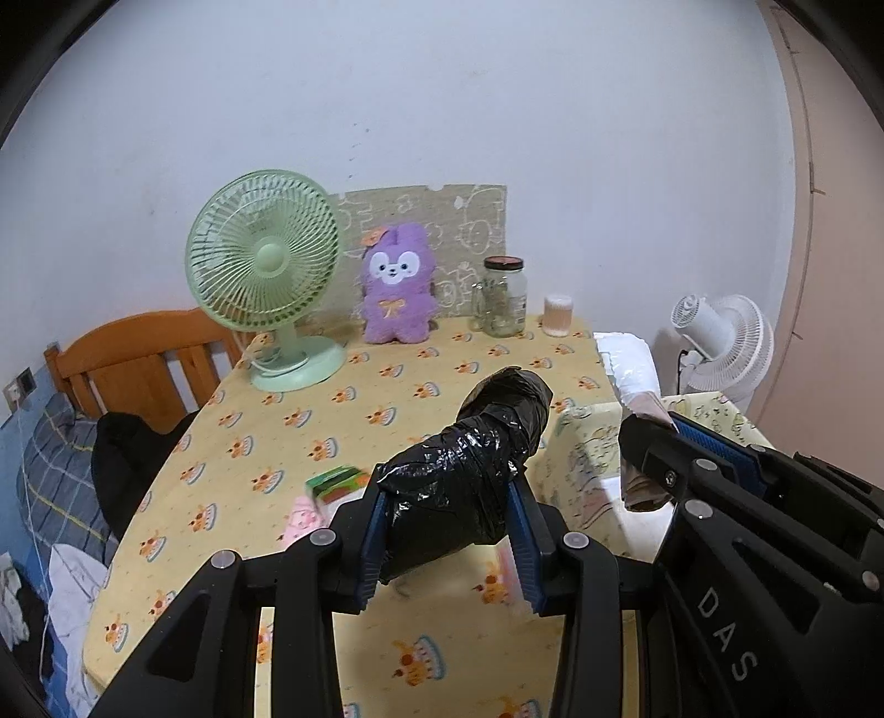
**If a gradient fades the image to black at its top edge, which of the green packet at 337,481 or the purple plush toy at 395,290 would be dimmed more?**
The purple plush toy.

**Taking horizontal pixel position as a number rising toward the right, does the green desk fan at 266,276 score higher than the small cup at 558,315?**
No.

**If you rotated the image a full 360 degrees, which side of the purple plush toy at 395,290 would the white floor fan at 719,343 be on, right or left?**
Right.

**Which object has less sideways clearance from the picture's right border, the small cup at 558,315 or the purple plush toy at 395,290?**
The small cup.

